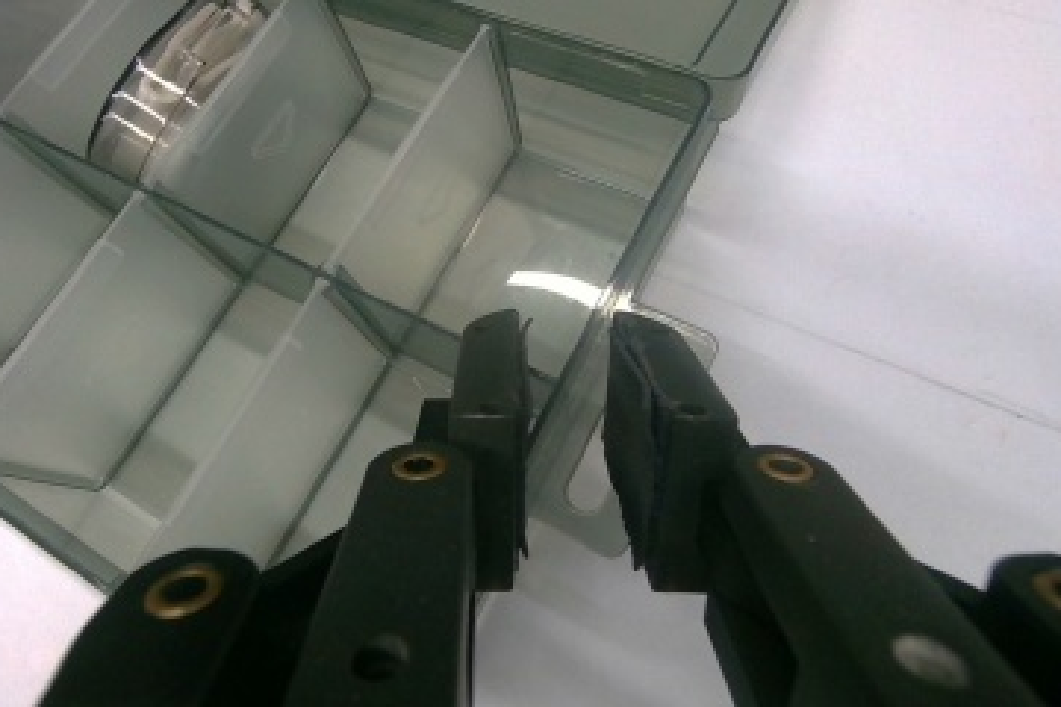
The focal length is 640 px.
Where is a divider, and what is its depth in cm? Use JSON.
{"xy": [63, 410], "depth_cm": 13.4}
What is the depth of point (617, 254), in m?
0.155
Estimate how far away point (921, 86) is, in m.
0.159
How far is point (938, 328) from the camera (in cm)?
13.9
